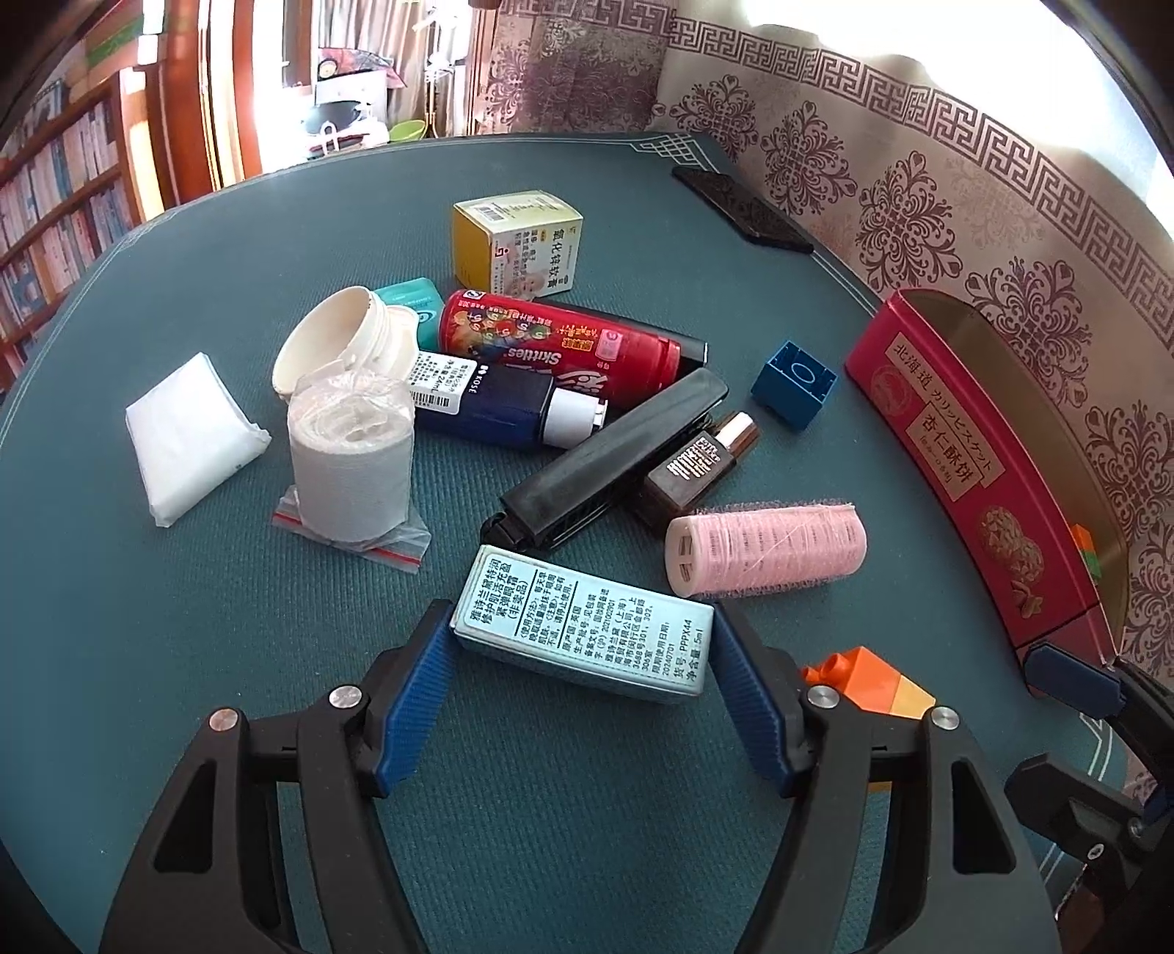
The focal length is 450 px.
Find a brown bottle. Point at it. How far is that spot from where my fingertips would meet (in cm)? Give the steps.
Where the fingertips would meet: at (579, 608), depth ≈ 13.1 cm
Brown bottle: at (674, 488), depth ≈ 14.1 cm
Ahead = object depth − fingertip depth = 14.1 − 13.1 = 1.0 cm
Right of the fingertips ≈ 3.0 cm
Down from the fingertips ≈ -3.5 cm
Distance = √(ahead² + right² + down²) = √(1.0² + 3.0² + (-3.5)²) = 4.7 cm
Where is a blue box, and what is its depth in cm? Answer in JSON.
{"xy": [792, 385], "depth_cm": 17.7}
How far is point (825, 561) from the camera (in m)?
0.132
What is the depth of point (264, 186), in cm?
29.8
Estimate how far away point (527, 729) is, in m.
0.112
